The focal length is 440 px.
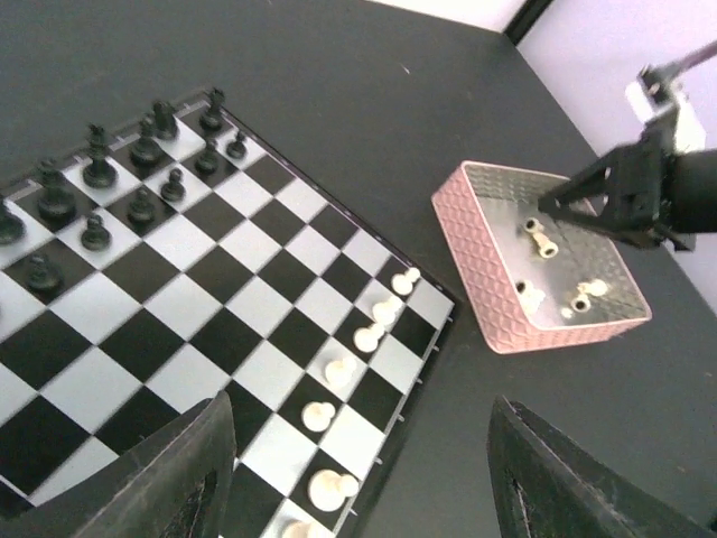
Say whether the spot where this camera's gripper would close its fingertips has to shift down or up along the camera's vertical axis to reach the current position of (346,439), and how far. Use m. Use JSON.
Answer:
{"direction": "down", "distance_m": 0.066}

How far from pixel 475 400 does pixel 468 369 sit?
2.5 cm

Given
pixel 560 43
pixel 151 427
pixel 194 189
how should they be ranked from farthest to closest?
pixel 560 43 > pixel 194 189 > pixel 151 427

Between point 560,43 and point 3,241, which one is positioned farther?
point 560,43

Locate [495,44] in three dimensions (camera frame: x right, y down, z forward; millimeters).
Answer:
(225, -378, 722)

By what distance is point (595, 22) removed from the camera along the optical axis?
0.692 meters

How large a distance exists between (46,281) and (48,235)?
1.27 inches

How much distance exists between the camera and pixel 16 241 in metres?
0.233

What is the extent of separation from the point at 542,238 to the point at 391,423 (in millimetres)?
282

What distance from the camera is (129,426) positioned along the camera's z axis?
214 millimetres

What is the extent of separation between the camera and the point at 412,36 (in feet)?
1.981

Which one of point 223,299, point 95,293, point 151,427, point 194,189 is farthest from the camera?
point 194,189

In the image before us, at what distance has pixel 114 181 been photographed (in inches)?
10.79

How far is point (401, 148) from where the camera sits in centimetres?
45.6

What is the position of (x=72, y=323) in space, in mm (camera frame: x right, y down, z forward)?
(-150, 27, 226)

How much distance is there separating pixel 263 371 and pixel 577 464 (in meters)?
0.215

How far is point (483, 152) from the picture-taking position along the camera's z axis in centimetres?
52.4

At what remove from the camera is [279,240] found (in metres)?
0.310

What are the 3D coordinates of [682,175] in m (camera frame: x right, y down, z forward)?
(0.212, -0.063, 0.285)

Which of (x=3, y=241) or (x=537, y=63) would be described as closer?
(x=3, y=241)

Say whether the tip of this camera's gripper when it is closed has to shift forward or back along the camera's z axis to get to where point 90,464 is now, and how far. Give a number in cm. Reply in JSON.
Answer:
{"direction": "forward", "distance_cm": 10.5}

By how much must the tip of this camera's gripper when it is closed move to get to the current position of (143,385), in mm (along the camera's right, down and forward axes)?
(-113, 26, 130)

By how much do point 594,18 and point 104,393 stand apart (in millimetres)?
835

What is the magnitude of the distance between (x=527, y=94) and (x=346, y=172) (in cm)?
42.2

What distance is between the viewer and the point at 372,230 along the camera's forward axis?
1.170 ft

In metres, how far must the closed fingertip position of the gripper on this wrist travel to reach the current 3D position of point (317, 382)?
0.178
